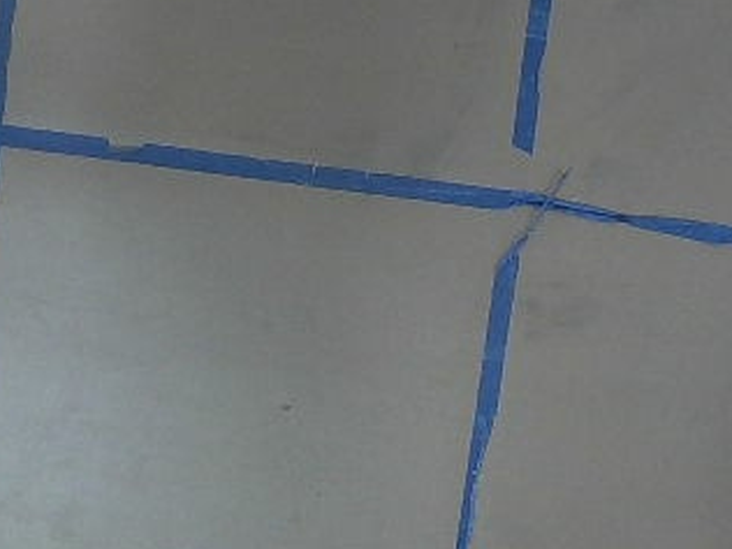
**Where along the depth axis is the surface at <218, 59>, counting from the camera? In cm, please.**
49.3 centimeters

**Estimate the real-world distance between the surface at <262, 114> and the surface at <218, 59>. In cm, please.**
3.2 centimeters

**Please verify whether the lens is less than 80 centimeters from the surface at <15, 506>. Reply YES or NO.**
YES

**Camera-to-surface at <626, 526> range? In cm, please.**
50.0 centimeters

